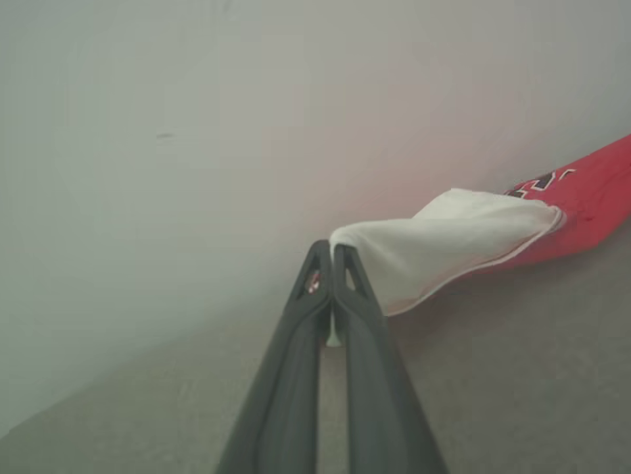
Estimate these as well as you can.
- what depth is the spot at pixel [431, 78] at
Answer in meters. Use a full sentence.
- The distance from the camera to the spot at pixel [431, 78] is 0.361 meters.
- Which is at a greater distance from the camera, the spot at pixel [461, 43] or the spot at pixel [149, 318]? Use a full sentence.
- Of the pair the spot at pixel [461, 43] and the spot at pixel [149, 318], the one farther out is the spot at pixel [149, 318].
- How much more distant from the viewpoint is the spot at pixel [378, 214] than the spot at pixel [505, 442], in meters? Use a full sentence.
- Behind the spot at pixel [505, 442], at a greater camera distance, sits the spot at pixel [378, 214], by 0.284 meters.
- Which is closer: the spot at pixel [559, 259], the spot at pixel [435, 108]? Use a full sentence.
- Of the spot at pixel [559, 259] and the spot at pixel [435, 108], the shallower in depth is the spot at pixel [559, 259].
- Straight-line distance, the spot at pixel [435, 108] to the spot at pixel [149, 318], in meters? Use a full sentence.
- The spot at pixel [435, 108] and the spot at pixel [149, 318] sit about 0.478 meters from each other.
